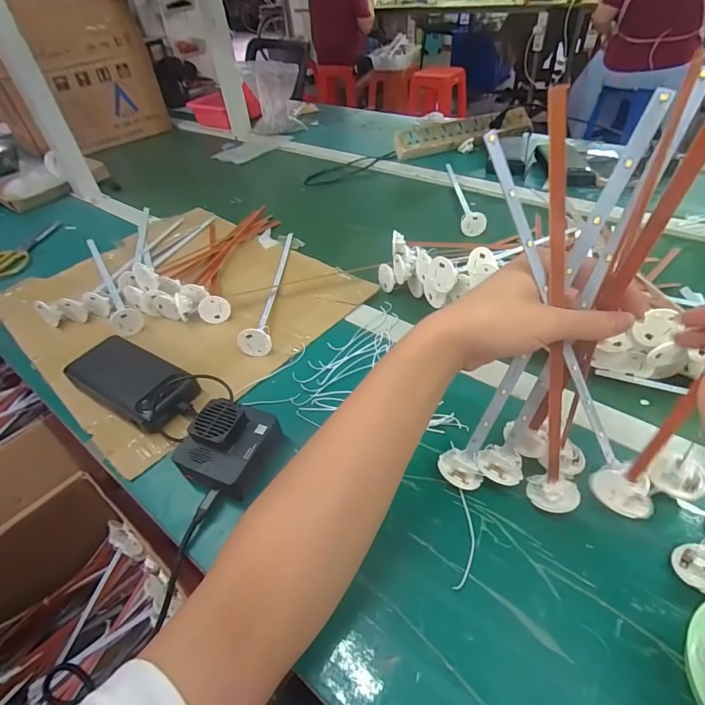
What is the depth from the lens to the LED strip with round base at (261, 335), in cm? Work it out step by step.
Edge pixels: (287, 234), (263, 356)
Actual size parallel to the image plane ≈ 17.5 cm
Size in the image = √((287 − 263)² + (356 − 234)²) = 124 px
Focal length ≈ 420 px
Depth = focal length × actual size ÷ size in the image = 420 × 17.5 ÷ 124 = 59.3 cm
